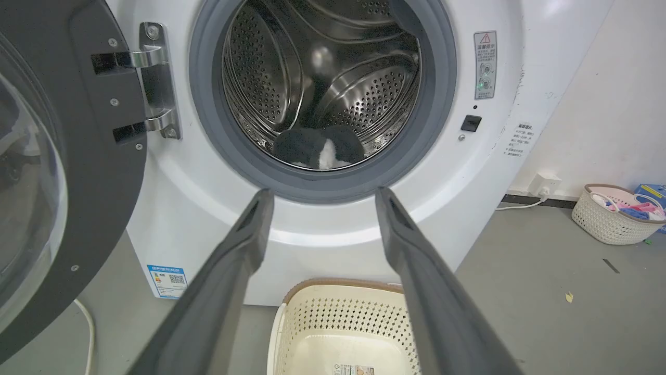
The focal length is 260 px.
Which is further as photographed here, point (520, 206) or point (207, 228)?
point (520, 206)

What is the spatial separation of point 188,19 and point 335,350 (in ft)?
1.987

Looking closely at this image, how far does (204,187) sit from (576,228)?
1.385 meters

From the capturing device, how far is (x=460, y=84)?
0.321m

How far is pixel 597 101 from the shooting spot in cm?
86.6

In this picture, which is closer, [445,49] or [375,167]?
[445,49]

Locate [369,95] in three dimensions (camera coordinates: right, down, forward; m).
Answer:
(0.116, -0.244, 0.722)

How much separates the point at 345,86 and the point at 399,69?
0.153 meters

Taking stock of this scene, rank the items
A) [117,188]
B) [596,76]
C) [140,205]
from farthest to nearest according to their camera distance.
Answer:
[596,76], [140,205], [117,188]

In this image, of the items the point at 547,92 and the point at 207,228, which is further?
the point at 207,228

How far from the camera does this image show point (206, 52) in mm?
295

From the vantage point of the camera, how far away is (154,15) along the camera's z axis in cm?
27.5

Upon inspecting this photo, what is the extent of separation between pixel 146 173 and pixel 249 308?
0.361 metres

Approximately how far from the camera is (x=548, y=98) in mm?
310

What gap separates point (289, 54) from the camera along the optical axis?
2.135ft

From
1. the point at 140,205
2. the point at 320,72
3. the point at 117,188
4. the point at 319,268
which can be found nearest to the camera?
the point at 117,188

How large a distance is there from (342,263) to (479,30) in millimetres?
407

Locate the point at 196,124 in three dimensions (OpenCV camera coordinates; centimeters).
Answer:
(-18.1, -7.7, 34.6)

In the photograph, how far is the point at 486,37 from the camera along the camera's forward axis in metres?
0.290

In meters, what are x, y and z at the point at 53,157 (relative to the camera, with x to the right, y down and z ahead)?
(-0.220, -0.019, 0.194)

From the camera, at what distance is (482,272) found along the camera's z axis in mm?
757

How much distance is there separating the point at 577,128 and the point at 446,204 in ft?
3.144

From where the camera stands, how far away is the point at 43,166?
0.199m
